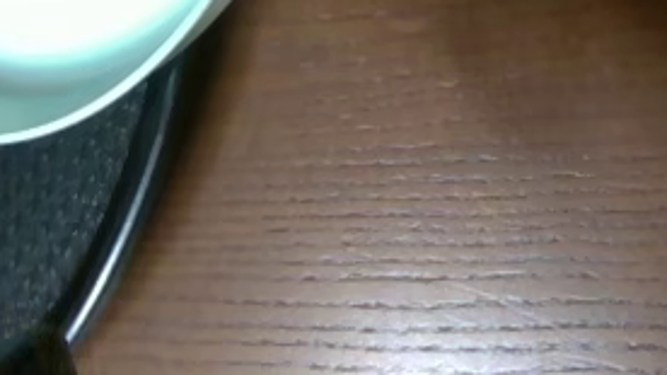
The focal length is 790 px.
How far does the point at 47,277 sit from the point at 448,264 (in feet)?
0.338

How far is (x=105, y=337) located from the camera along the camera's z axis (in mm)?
217

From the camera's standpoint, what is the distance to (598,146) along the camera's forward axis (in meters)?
0.165

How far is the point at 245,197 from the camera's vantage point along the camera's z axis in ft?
0.645

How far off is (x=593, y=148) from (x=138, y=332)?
4.86 inches

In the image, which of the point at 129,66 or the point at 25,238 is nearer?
the point at 129,66

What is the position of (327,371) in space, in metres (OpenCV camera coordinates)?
(-0.001, 0.044, 0.196)

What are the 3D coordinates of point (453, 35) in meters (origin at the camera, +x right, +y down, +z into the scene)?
(0.027, -0.034, 0.173)

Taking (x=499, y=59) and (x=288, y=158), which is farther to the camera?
(x=288, y=158)

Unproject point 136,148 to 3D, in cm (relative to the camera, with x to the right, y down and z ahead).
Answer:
(-4.6, -1.0, 19.6)

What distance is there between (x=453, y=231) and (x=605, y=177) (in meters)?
0.037

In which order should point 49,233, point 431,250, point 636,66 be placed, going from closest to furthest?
point 636,66, point 431,250, point 49,233

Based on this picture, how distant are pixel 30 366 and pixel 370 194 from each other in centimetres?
10.2

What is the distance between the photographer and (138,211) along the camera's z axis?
0.650 feet

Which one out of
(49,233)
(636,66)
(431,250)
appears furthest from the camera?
(49,233)

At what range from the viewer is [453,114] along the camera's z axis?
176 millimetres

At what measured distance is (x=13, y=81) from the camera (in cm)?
19.5

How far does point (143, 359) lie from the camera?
213 millimetres

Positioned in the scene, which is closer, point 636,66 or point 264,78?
point 636,66

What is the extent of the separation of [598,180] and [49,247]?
0.450 feet

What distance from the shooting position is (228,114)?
0.195 meters

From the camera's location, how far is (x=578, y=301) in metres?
0.172

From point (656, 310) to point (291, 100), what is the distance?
96 mm
